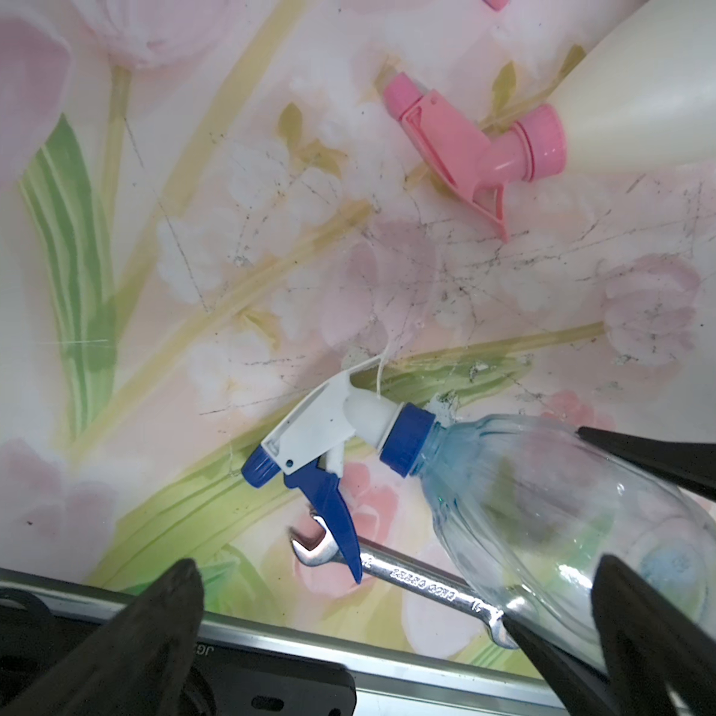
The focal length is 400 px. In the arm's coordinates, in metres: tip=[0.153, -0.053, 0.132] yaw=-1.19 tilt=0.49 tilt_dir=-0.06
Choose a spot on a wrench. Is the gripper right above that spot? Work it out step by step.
Wrench: pixel (390, 566)
Going straight down, the gripper lands at: (347, 447)
Error right in the picture: about 0.022 m
Error up in the picture: about -0.061 m
Picture right, in the arm's axes = (cos(yaw), sin(yaw)) = (cos(-1.19), sin(-1.19)) = (0.372, -0.928)
Picture up, in the arm's axes = (-sin(yaw), cos(yaw)) = (0.928, 0.372)
Move = error right * picture right + error up * picture up = 0.022 * (0.372, -0.928) + (-0.061) * (0.928, 0.372) = (-0.048, -0.043) m
New position = tip + move = (0.153, -0.053) + (-0.048, -0.043) = (0.105, -0.096) m
Length of the move = sqrt((-0.048)^2 + (-0.043)^2) = 0.064 m
Lined up (within 0.02 m)? 0.064 >= 0.02, so no
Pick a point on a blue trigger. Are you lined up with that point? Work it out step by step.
Blue trigger: pixel (318, 484)
Going straight down, the gripper lands at: (347, 447)
Error right in the picture: about -0.016 m
Error up in the picture: about -0.011 m
Picture right, in the arm's axes = (cos(yaw), sin(yaw)) = (cos(-1.19), sin(-1.19)) = (0.372, -0.928)
Picture up, in the arm's axes = (-sin(yaw), cos(yaw)) = (0.928, 0.372)
Move = error right * picture right + error up * picture up = -0.016 * (0.372, -0.928) + (-0.011) * (0.928, 0.372) = (-0.016, 0.011) m
New position = tip + move = (0.153, -0.053) + (-0.016, 0.011) = (0.137, -0.042) m
Length of the move = sqrt((-0.016)^2 + 0.011^2) = 0.019 m
Lined up (within 0.02 m)? 0.019 < 0.02, so yes
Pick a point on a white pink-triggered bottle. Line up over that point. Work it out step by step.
White pink-triggered bottle: pixel (706, 76)
Going straight down, the gripper lands at: (347, 447)
Error right in the picture: about 0.142 m
Error up in the picture: about 0.154 m
Picture right, in the arm's axes = (cos(yaw), sin(yaw)) = (cos(-1.19), sin(-1.19)) = (0.372, -0.928)
Picture up, in the arm's axes = (-sin(yaw), cos(yaw)) = (0.928, 0.372)
Move = error right * picture right + error up * picture up = 0.142 * (0.372, -0.928) + 0.154 * (0.928, 0.372) = (0.196, -0.074) m
New position = tip + move = (0.153, -0.053) + (0.196, -0.074) = (0.349, -0.127) m
Length of the move = sqrt(0.196^2 + (-0.074)^2) = 0.210 m
Already lined up (within 0.02 m)? 0.210 >= 0.02, so no
